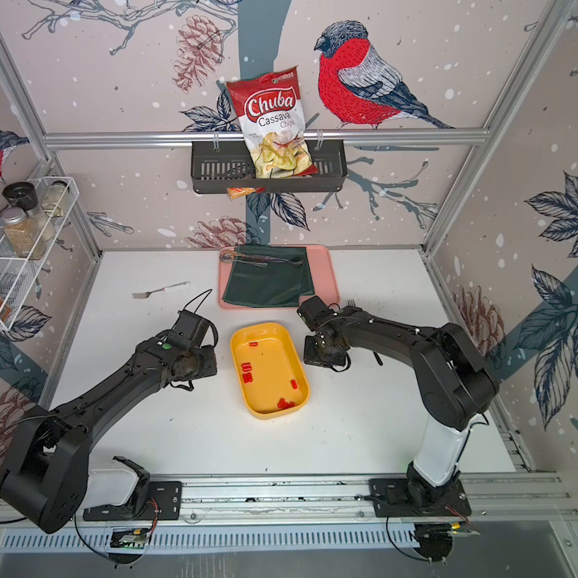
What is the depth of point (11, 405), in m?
0.847
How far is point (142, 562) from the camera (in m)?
0.685
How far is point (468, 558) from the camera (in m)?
0.686
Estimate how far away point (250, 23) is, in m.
0.782
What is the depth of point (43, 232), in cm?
78.3
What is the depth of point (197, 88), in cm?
88.4
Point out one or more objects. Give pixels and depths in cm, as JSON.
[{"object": "silver metal fork", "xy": [145, 295], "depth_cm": 110.3}, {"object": "silver lid spice jar", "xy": [22, 231], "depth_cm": 72.7}, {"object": "Chuba cassava chips bag", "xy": [269, 107], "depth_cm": 83.0}, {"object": "dark green folded cloth", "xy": [260, 276], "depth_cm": 115.3}, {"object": "black wire hanging basket", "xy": [219, 170], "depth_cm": 108.2}, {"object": "black tongs on tray", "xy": [227, 254], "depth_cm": 121.3}]
